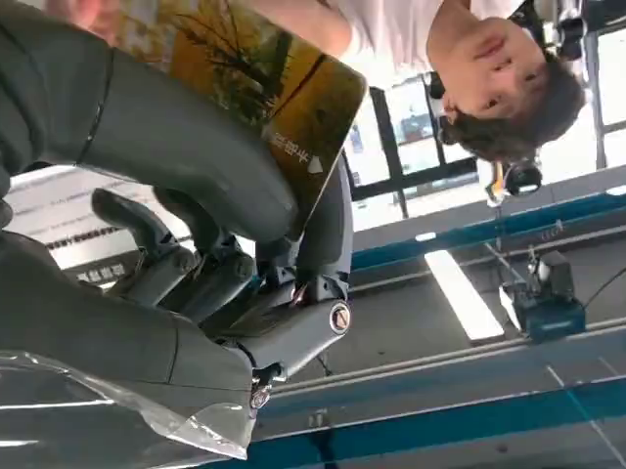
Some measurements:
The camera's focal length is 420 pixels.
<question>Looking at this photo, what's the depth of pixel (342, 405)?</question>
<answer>2.300 m</answer>
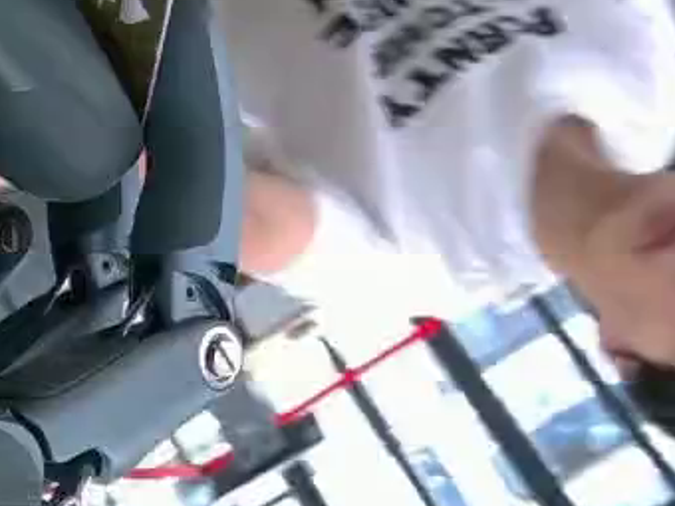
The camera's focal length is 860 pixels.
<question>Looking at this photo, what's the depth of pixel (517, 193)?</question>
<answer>0.828 m</answer>
